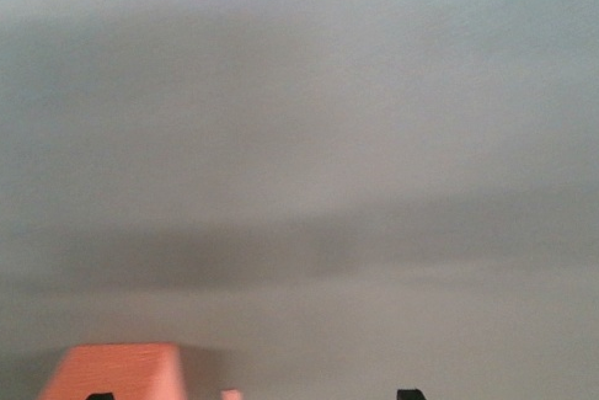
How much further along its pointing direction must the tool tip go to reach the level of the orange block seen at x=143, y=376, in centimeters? 9.6 centimeters
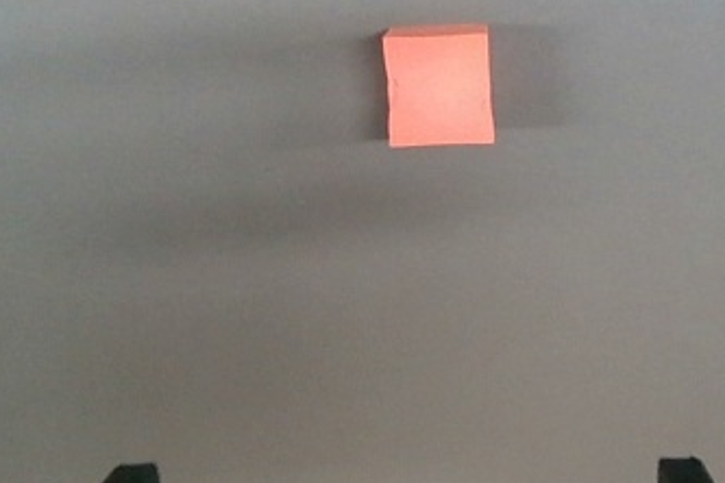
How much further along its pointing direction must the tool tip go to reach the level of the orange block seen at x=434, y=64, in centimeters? 31.6 centimeters
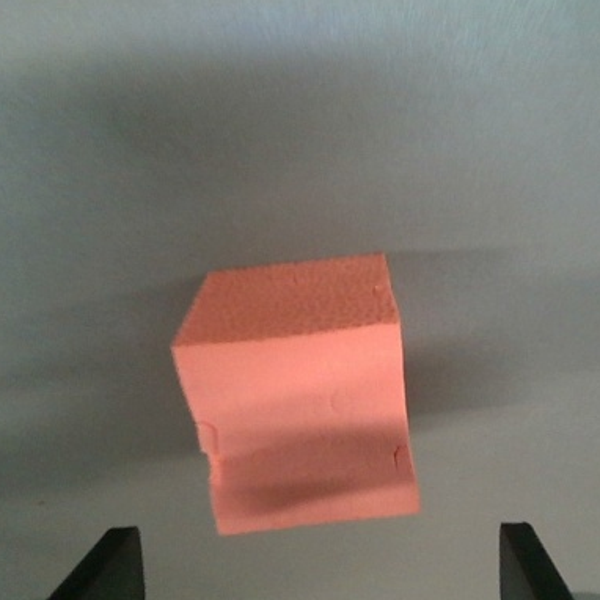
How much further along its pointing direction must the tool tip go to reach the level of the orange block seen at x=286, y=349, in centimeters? 0.5 centimeters
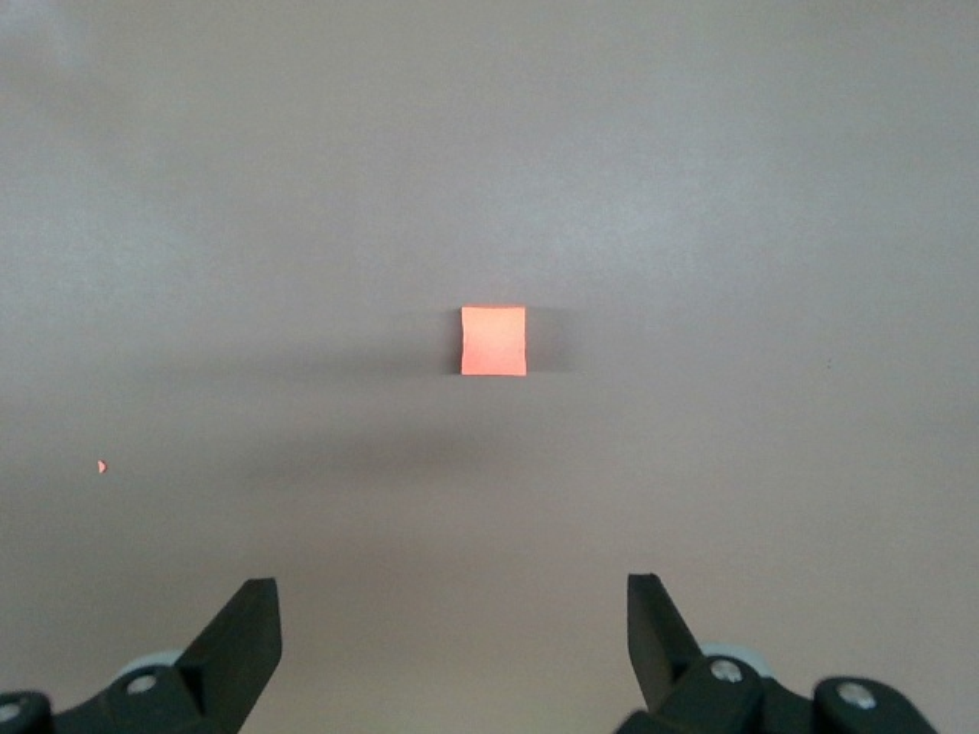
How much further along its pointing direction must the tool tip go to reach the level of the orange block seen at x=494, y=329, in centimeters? 39.1 centimeters
